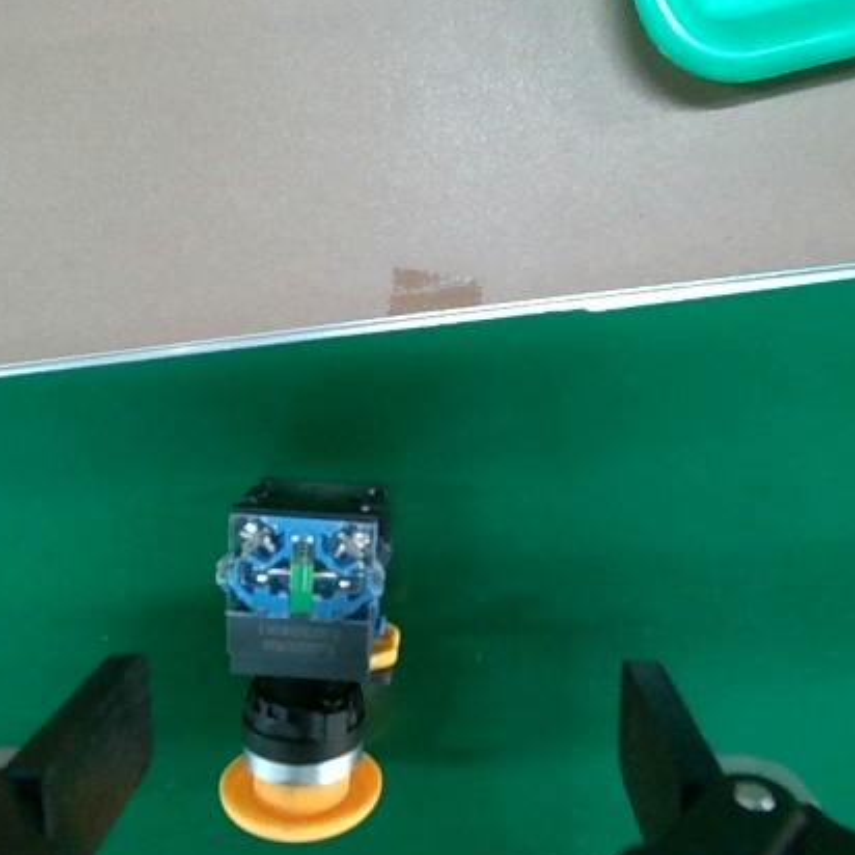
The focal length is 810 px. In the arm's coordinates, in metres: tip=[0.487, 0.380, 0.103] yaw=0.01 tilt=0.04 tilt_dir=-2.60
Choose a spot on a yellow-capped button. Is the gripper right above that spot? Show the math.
Yellow-capped button: pixel (306, 604)
Going straight down, the gripper lands at: (400, 639)
Error right in the picture ≈ -0.017 m
Error up in the picture ≈ 0.018 m
Picture right, in the arm's axes = (cos(yaw), sin(yaw)) = (cos(0.01), sin(0.01)) = (1.000, 0.010)
Picture up, in the arm's axes = (-sin(yaw), cos(yaw)) = (-0.010, 1.000)
Move = error right × picture right + error up × picture up = -0.017 × (1.000, 0.010) + 0.018 × (-0.010, 1.000) = (-0.017, 0.018) m
Goal = tip + move = (0.487, 0.380) + (-0.017, 0.018) = (0.470, 0.398) m
Distance to move = √((-0.017)² + 0.018²) = 0.025 m
Lined up (within 0.02 m)? 0.025 ≥ 0.02, so no
